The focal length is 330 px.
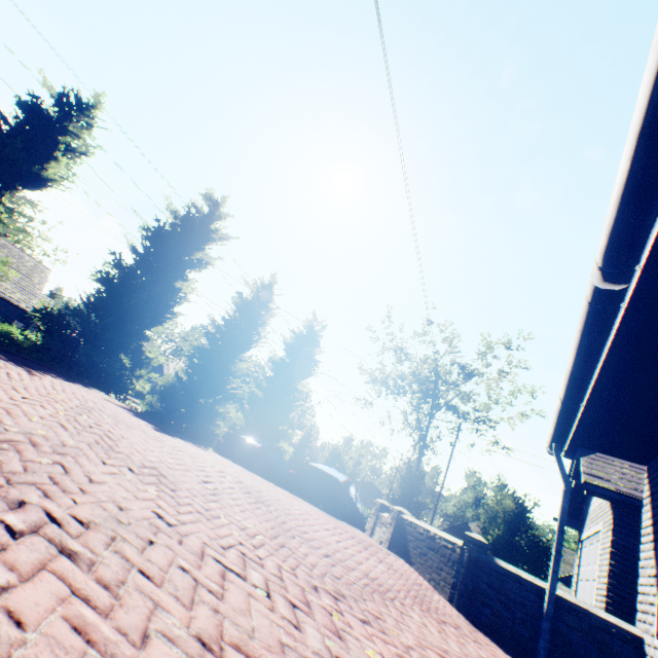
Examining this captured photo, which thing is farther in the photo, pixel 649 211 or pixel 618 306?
pixel 618 306

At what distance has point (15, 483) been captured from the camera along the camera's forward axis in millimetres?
2139

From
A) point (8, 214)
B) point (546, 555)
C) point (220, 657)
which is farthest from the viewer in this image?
point (546, 555)

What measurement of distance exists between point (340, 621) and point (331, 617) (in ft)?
0.30

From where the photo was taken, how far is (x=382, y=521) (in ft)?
27.4

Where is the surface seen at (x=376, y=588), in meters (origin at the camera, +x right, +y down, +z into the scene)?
(0.60, 3.27, 4.15)

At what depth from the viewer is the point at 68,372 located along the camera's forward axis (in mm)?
10570

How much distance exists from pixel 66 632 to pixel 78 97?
15.8 m

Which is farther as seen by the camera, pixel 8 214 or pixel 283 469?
pixel 283 469

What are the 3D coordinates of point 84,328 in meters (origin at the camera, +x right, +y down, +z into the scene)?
(-8.89, -0.02, 11.98)

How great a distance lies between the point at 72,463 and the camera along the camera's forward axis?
115 inches

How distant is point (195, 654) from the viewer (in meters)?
1.50

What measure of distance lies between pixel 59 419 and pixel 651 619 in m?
8.05

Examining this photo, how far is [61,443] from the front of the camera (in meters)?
3.24

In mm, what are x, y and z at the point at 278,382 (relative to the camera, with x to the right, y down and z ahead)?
(-3567, 3784, 23062)

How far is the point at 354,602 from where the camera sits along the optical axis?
3256 millimetres

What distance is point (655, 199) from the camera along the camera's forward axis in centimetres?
212

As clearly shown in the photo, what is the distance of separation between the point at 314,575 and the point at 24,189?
46.3ft

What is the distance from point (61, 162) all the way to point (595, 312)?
14753mm

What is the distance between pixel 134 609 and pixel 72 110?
49.1ft

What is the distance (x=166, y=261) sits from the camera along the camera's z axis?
47.8ft

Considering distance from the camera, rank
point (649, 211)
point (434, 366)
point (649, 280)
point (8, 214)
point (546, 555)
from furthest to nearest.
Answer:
point (434, 366) > point (546, 555) > point (8, 214) > point (649, 280) > point (649, 211)

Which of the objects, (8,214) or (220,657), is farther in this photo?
(8,214)
